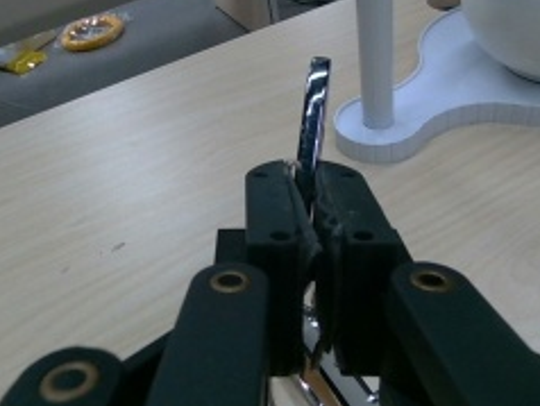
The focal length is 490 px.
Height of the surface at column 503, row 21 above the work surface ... 6.7 centimeters.
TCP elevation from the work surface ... 13.0 centimeters.
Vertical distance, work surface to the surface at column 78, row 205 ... 0.0 centimeters.
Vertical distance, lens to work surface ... 20.9 centimeters.
